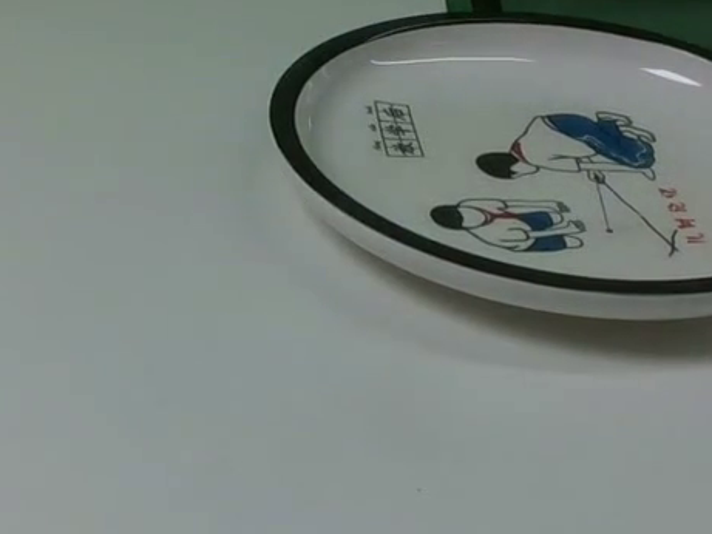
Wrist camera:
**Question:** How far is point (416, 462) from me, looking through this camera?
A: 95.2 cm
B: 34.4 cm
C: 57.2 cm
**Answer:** B

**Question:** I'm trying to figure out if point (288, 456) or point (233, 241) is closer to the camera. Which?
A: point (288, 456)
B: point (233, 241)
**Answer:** A

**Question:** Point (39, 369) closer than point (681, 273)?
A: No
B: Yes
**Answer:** B

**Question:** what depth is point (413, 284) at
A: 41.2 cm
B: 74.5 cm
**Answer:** A

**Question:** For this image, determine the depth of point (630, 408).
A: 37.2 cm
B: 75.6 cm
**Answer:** A

